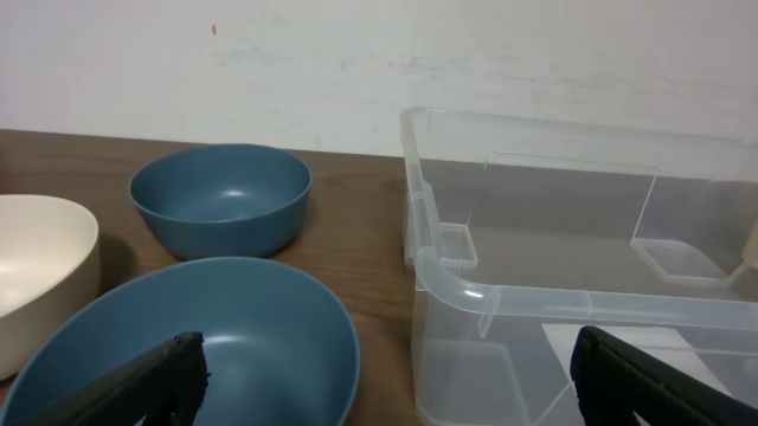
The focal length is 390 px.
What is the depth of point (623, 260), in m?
0.416
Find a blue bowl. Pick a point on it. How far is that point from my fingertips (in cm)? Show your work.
Where the fingertips would meet: pixel (377, 350), depth ≈ 9.5 cm
Blue bowl: pixel (219, 194), depth ≈ 44.2 cm
Ahead = object depth - fingertip depth = 44.2 - 9.5 = 34.7 cm
Right of the fingertips ≈ -18.5 cm
Down from the fingertips ≈ -5.6 cm
Distance = sqrt(ahead^2 + right^2 + down^2) = sqrt(34.7^2 + (-18.5)^2 + (-5.6)^2) = 39.7 cm
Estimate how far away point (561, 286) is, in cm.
37.4
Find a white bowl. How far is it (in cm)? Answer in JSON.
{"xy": [49, 226], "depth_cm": 32.7}
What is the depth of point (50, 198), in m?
0.319
